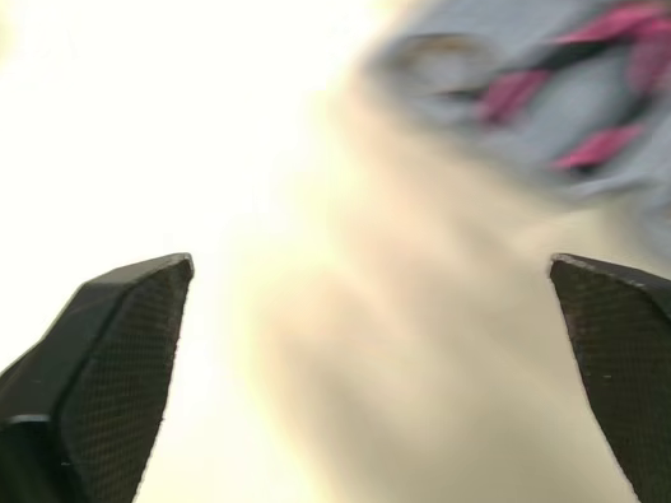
The spot at x=497, y=18 is how far from the camera?
(a) 9.6 inches
(b) 14.1 inches
(c) 6.5 inches
=> a
Guess how far the spot at x=600, y=181 is from the lens.
(a) 7.6 inches
(b) 14.5 inches
(c) 4.0 inches
=> a
How far does the camera sit from the spot at x=131, y=434?
(a) 1.9 inches
(b) 4.3 inches
(c) 2.8 inches
(d) 1.2 inches
=> c
Would you say the spot at x=597, y=401 sits under 2 inches away from the camera?
(a) Yes
(b) No
=> b
What's the depth to the spot at x=395, y=135?
(a) 17.7 inches
(b) 12.5 inches
(c) 8.8 inches
(d) 25.2 inches
=> c
